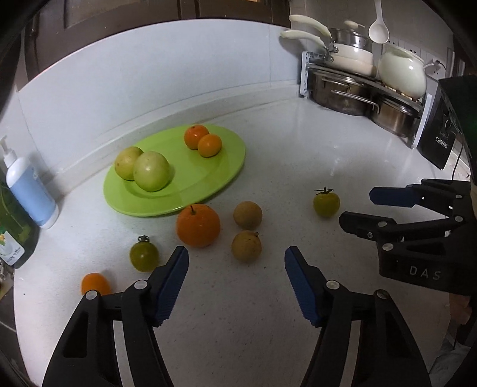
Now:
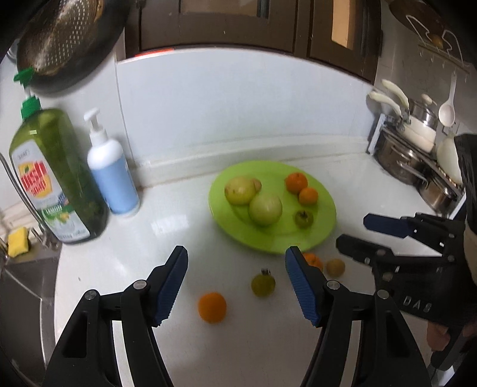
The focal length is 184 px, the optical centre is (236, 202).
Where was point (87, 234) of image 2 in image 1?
[23, 251]
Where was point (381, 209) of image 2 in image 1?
[321, 140]
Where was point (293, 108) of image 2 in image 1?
[186, 69]
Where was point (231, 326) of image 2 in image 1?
hidden
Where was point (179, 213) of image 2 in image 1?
[86, 207]
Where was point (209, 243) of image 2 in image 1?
[105, 225]
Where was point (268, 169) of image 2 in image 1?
[170, 136]
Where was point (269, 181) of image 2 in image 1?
[171, 147]
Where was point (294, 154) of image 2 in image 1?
[205, 115]
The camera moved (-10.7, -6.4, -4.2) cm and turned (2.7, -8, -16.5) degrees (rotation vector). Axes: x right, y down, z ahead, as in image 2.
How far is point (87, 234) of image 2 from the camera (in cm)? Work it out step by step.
Match in image 1: (23, 251)
Lens distortion: too large to triangulate
Estimated depth ≈ 22.0 cm
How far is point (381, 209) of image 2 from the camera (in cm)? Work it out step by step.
Match in image 1: (321, 140)
Lens distortion: too large to triangulate
Estimated depth ≈ 32.5 cm
